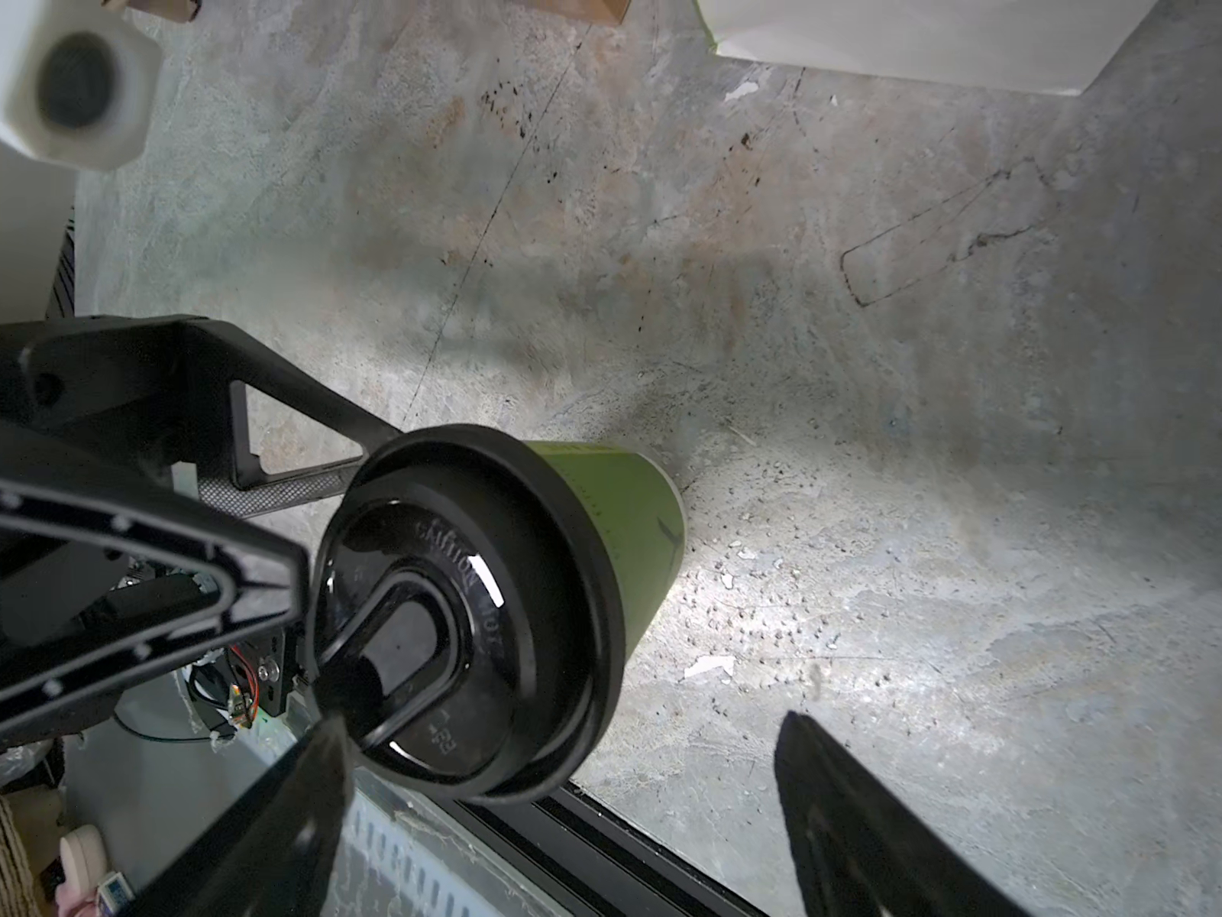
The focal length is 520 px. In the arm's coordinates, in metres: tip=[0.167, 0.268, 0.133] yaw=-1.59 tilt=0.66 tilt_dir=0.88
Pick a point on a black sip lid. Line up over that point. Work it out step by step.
Black sip lid: at (466, 635)
Where the gripper would land: (596, 702)
Offset right in the picture: about -0.021 m
Offset up in the picture: about 0.015 m
Picture right, in the arm's axes = (cos(yaw), sin(yaw)) = (cos(-1.59), sin(-1.59)) = (-0.019, -1.000)
Picture up, in the arm's axes = (-sin(yaw), cos(yaw)) = (1.000, -0.019)
Move = offset right * picture right + offset up * picture up = -0.021 * (-0.019, -1.000) + 0.015 * (1.000, -0.019) = (0.015, 0.021) m
Goal = tip + move = (0.167, 0.268) + (0.015, 0.021) = (0.182, 0.289) m
Distance to move = sqrt(0.015^2 + 0.021^2) = 0.026 m
Lined up to begin with (within 0.02 m)? 0.026 >= 0.02, so no
